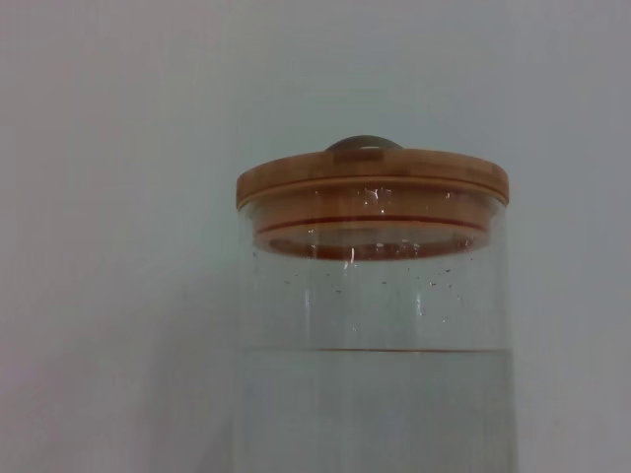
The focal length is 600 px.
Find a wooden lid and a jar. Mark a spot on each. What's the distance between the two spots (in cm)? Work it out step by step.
Wooden lid: pixel (353, 162), depth ≈ 27.0 cm
Jar: pixel (376, 347), depth ≈ 28.7 cm
Gap across the image ≈ 8.7 cm
Depth gap = 28.7 − 27.0 = 1.7 cm
Straight-line distance = √(gap across the image² + depth gap²) = √(8.7² + 1.7²) = 8.9 cm
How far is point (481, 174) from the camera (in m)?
0.285
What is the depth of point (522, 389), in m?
0.525
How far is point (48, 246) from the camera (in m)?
0.407
